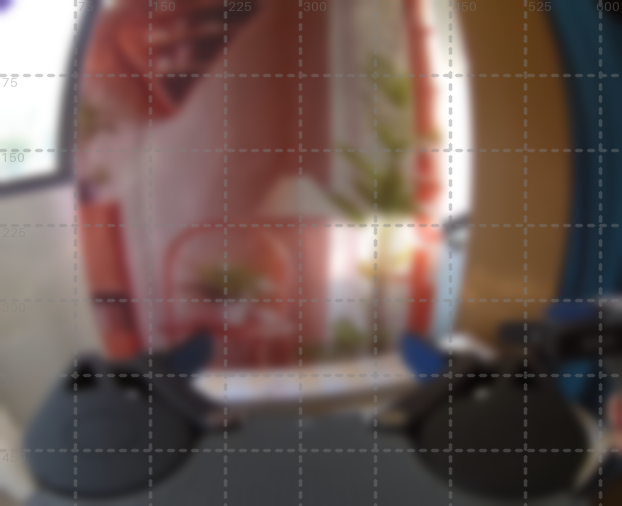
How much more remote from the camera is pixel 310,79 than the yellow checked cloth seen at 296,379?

Approximately 11.7 centimeters

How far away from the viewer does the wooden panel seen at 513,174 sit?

Approximately 62.3 centimeters

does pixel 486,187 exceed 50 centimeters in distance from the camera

Yep

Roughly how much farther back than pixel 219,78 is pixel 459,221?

Approximately 31.6 centimeters

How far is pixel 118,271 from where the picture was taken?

Approximately 81.9 centimeters

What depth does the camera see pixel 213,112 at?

Approximately 73.6 centimeters

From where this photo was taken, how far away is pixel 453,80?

Approximately 80.3 centimeters

